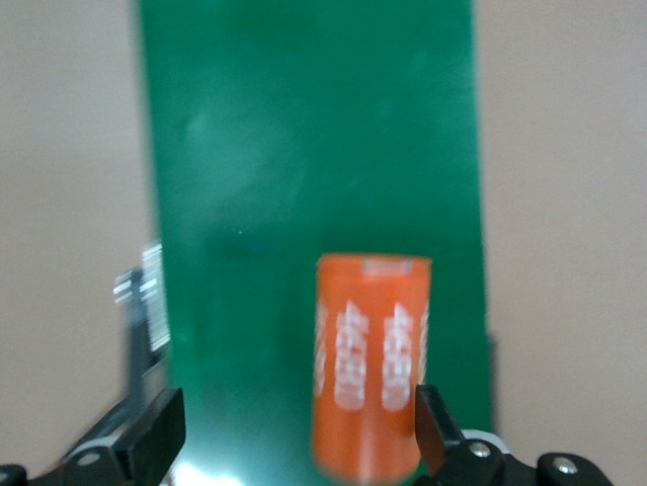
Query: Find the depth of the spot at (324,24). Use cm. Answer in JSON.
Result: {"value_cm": 16.9}
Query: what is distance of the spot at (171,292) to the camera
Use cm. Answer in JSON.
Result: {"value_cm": 16.9}
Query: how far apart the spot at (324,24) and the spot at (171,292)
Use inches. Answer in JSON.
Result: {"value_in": 5.2}
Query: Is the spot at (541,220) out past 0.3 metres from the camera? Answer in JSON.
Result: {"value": false}
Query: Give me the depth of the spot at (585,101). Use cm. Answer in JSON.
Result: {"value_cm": 26.0}
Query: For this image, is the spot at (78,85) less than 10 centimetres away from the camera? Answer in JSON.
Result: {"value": false}
